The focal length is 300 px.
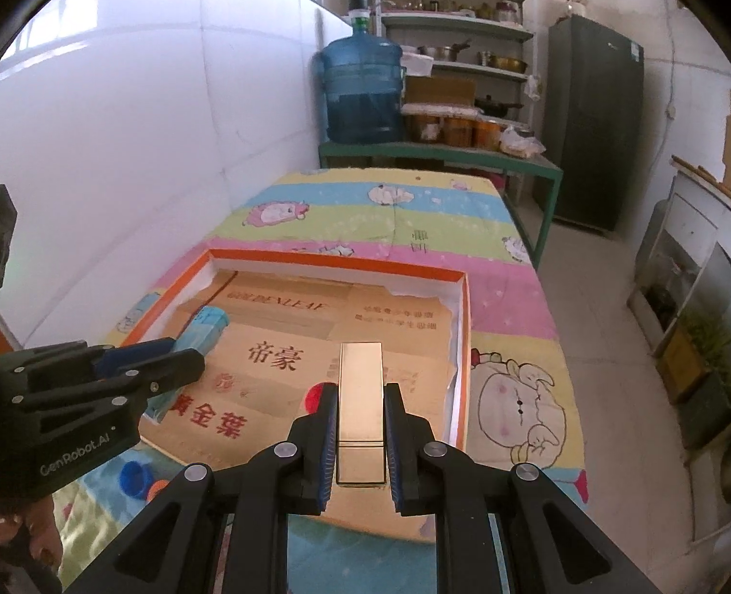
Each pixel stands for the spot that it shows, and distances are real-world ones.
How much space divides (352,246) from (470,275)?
0.488ft

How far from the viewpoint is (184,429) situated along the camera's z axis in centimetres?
18.2

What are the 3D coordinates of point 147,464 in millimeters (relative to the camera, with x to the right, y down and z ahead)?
(-164, 122, 151)

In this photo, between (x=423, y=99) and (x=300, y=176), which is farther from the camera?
(x=423, y=99)

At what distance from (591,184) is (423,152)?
1.438m

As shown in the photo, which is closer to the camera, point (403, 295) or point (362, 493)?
point (362, 493)

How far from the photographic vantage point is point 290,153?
0.721m

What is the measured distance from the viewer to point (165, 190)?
34.9cm

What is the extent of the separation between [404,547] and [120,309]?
406 mm

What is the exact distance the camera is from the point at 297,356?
232 millimetres

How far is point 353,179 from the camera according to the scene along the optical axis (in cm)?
59.7

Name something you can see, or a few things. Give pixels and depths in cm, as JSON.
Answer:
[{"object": "gold lighter", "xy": [360, 409], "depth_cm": 10.6}]

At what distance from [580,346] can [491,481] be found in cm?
112.3

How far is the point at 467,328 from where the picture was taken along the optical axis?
8.44 inches

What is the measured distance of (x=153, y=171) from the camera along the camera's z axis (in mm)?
318

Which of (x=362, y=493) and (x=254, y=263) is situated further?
(x=254, y=263)

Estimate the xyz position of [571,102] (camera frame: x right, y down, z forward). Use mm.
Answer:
(1204, -1170, 1143)

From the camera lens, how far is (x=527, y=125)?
1481mm
